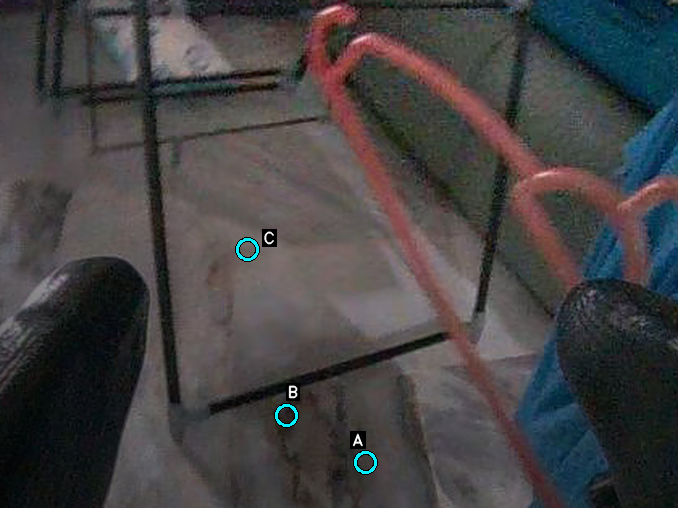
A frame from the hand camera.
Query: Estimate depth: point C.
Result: 112.7 centimeters
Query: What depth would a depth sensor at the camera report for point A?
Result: 92.3 centimeters
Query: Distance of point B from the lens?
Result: 93.5 centimeters
